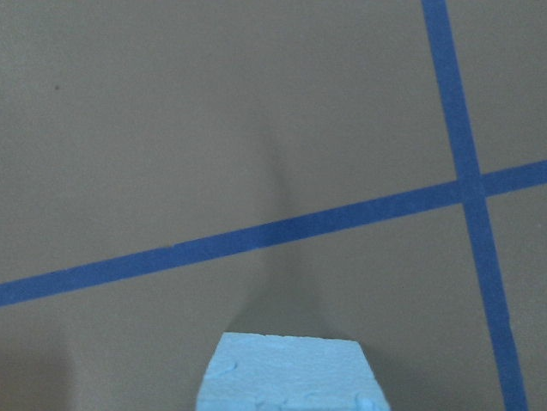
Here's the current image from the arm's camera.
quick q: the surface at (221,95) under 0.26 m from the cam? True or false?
true
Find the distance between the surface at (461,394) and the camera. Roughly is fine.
0.18 m
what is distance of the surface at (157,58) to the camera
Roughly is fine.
0.17 m
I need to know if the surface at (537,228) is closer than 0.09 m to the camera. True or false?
false
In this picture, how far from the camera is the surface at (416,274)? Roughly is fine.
0.17 m
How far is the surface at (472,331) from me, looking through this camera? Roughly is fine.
0.17 m
